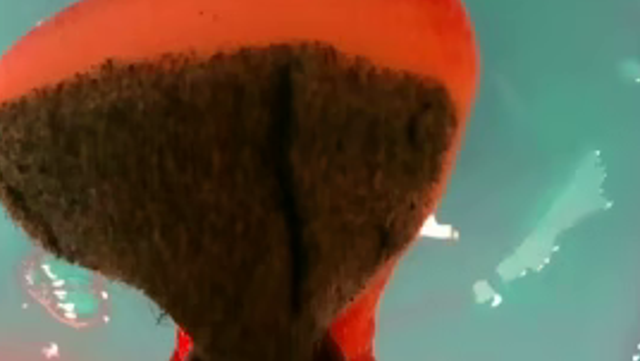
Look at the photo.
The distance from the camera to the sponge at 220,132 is 75 mm.
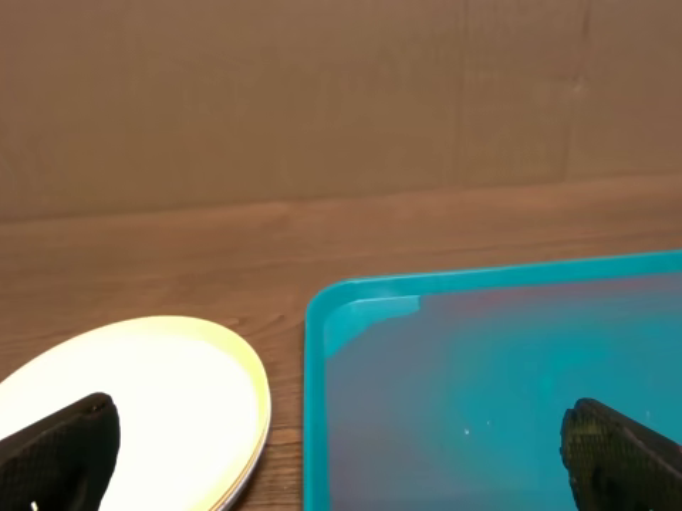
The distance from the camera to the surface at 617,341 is 340 mm.
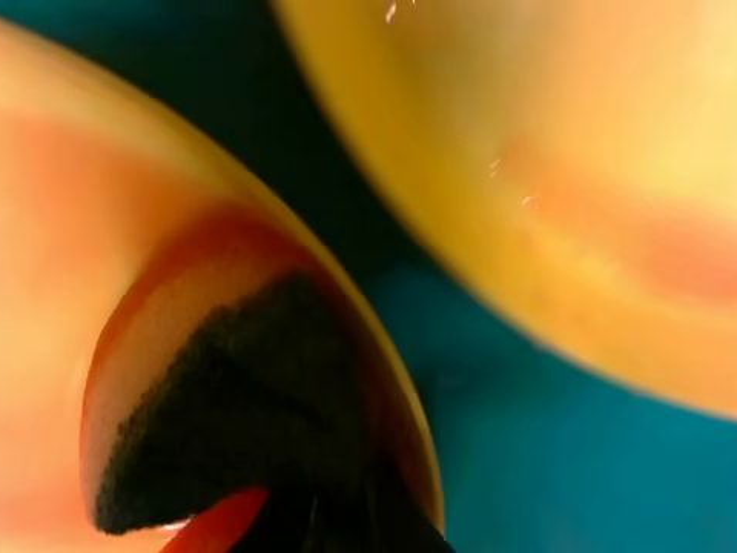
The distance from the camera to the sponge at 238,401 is 80 mm.
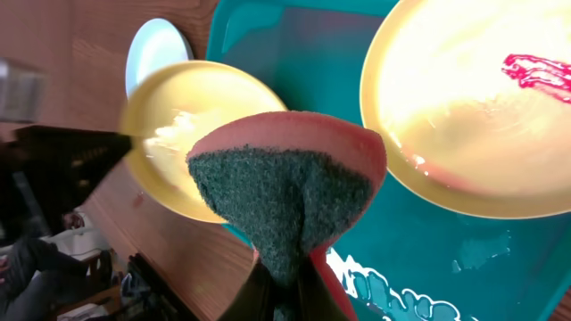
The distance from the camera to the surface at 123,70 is 555 mm.
